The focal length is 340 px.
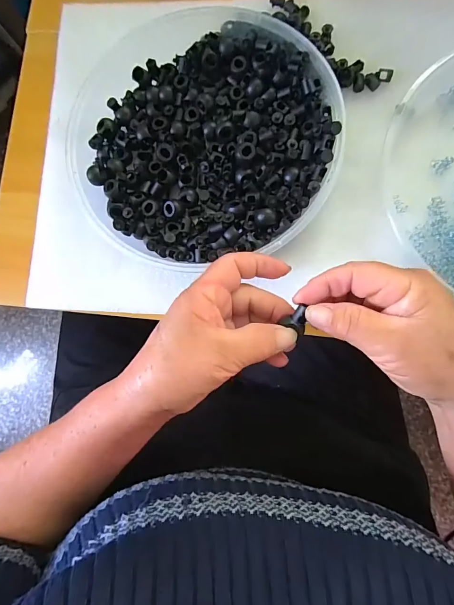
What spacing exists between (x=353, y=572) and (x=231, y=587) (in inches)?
2.28

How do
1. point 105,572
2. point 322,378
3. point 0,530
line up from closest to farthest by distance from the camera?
point 105,572, point 0,530, point 322,378

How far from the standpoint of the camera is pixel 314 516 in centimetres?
18.4

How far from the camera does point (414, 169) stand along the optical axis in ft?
0.99

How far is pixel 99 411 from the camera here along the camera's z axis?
0.21 m

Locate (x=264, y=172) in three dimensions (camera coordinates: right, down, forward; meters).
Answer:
(0.032, -0.110, 0.286)

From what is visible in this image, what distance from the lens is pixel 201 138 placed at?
32.2 centimetres

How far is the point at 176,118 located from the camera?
0.33 meters

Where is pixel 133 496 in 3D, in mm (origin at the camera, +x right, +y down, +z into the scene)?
(-54, 113, 198)

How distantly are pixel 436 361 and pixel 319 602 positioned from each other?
0.13 metres

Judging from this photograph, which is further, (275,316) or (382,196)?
(382,196)

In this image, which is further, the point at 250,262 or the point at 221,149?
the point at 221,149

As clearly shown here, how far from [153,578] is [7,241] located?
1.152 ft

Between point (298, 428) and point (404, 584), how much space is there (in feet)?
0.57

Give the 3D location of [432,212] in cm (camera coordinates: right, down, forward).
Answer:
(17.8, -7.8, 29.4)

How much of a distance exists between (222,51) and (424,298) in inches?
11.36

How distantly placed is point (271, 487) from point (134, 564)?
9.1 cm

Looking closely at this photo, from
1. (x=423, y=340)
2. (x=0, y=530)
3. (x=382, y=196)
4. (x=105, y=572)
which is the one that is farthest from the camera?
(x=382, y=196)

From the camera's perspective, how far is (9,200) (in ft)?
1.20

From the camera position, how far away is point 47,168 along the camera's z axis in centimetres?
34.1

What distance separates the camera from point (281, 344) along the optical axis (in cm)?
21.1

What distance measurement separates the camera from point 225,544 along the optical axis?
16.3 centimetres

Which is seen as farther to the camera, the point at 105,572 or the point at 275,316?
the point at 275,316
